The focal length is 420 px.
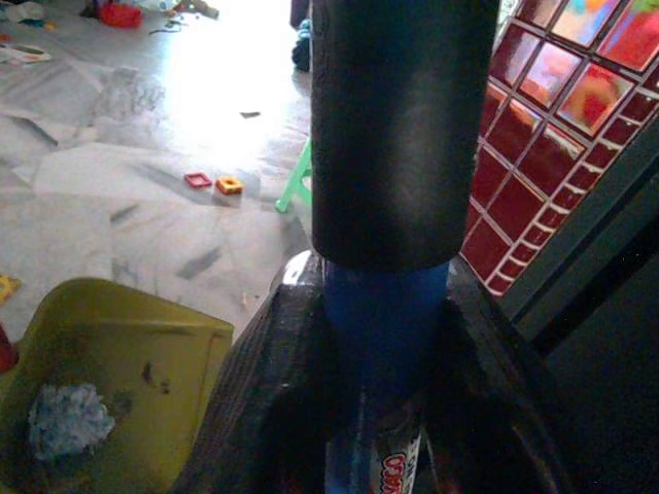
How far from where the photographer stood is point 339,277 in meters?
0.065

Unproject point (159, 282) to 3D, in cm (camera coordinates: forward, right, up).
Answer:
(107.3, -43.6, -10.5)

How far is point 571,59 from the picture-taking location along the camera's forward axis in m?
0.360

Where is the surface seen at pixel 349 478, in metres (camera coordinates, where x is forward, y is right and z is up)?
(0.086, 0.004, -0.048)

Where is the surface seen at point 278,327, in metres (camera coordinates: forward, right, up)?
(0.065, -0.008, -0.013)

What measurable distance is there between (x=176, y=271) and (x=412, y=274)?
1140mm

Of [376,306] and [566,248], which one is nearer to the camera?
[376,306]

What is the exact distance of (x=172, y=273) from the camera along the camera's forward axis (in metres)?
1.111

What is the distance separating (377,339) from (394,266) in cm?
1.4

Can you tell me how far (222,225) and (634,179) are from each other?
114.6cm

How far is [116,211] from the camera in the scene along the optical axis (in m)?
1.220

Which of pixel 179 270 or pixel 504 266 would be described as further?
pixel 179 270

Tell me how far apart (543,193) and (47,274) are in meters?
1.054

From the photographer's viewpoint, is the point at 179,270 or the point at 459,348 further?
the point at 179,270

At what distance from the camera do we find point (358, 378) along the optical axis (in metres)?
0.071

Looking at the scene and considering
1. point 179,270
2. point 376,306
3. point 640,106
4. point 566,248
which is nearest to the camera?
point 376,306

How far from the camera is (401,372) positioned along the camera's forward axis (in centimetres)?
7.1

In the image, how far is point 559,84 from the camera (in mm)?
370

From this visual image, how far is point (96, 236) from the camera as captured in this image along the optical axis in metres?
1.126

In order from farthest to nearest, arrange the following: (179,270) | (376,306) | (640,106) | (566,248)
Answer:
(179,270) > (566,248) > (640,106) > (376,306)

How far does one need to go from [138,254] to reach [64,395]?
0.631 metres

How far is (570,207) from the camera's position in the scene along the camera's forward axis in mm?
357

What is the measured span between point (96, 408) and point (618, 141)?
25.30 inches
